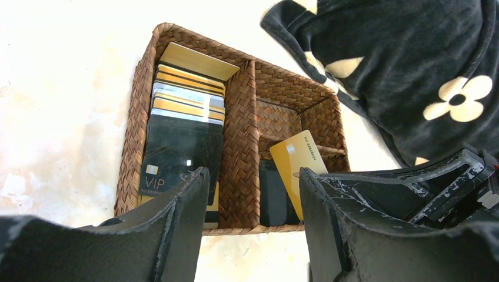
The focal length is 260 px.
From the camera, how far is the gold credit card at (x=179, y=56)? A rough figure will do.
Approx. 274 mm
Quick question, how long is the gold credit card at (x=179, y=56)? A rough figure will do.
Approx. 82 mm
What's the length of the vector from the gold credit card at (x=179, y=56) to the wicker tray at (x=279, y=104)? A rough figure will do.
Approx. 181 mm
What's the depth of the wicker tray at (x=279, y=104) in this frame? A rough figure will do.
Approx. 404 mm
